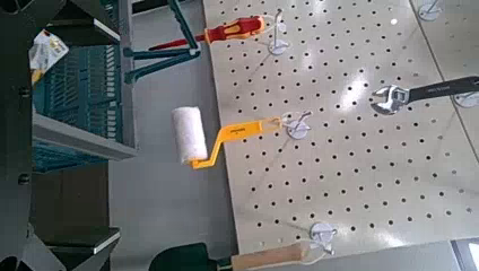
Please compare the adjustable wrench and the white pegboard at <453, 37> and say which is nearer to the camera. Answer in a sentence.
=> Looking at the adjustable wrench and the white pegboard at <453, 37>, what sits nearer the lens is the adjustable wrench.
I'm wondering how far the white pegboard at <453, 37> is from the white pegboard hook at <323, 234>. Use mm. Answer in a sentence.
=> From the white pegboard hook at <323, 234> to the white pegboard at <453, 37> it is 421 mm.
